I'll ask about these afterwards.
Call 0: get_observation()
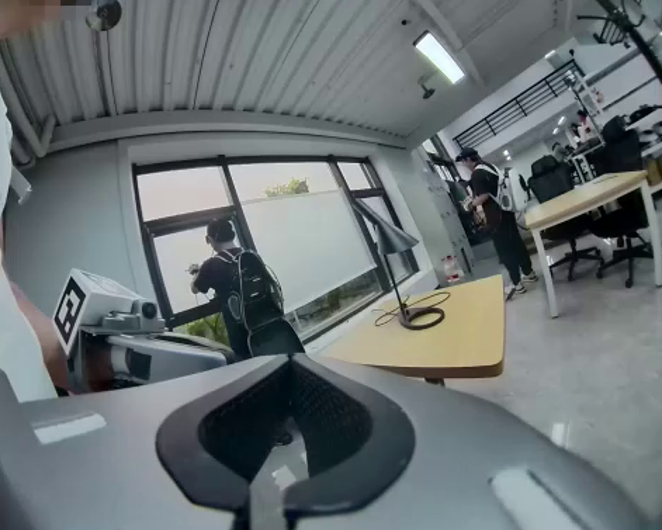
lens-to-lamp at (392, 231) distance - 0.75 metres
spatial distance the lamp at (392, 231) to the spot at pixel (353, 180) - 2.92 metres
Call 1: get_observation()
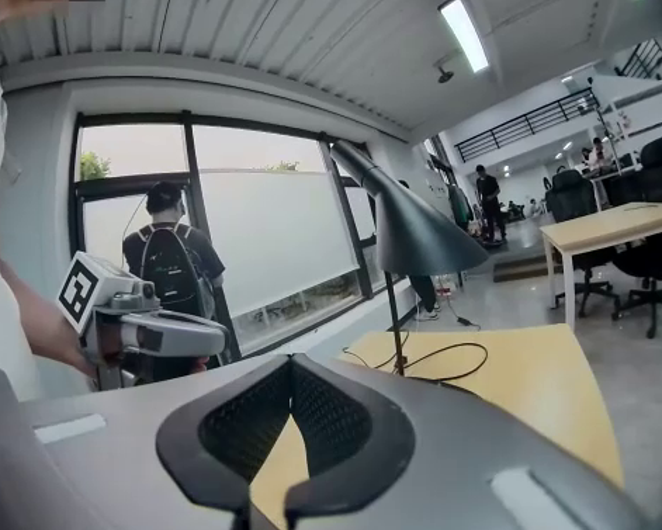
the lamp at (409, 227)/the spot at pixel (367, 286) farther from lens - the spot at pixel (367, 286)
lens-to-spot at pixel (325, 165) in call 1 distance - 2.56 metres
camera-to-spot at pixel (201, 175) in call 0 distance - 1.84 metres
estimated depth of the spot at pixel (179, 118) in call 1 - 1.30 metres
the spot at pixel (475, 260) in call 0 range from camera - 3.94 metres
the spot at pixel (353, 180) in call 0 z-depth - 3.37 metres
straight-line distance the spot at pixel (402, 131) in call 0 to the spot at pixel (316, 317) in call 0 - 3.90 metres
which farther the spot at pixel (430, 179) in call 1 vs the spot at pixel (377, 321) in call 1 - the spot at pixel (430, 179) in call 1
